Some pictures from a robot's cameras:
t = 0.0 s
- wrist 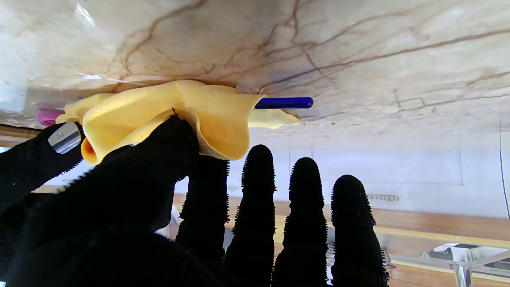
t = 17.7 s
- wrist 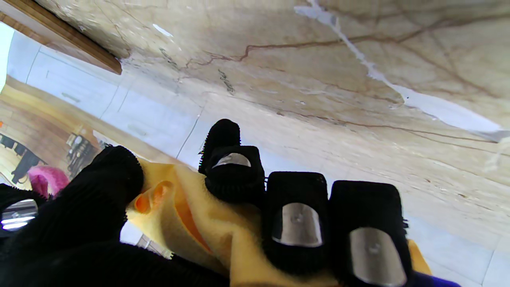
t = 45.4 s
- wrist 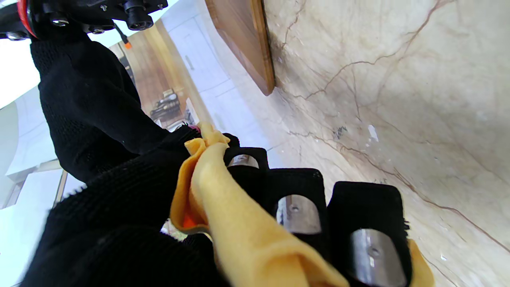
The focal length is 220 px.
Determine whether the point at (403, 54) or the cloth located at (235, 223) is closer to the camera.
cloth located at (235, 223)
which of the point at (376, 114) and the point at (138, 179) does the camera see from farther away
point at (376, 114)
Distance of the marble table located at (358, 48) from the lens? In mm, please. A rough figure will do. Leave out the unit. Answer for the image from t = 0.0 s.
77
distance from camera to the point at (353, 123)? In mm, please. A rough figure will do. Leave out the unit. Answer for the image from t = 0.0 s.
192
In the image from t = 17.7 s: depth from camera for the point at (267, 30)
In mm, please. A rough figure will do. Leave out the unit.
82
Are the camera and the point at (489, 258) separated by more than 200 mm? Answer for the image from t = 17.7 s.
yes
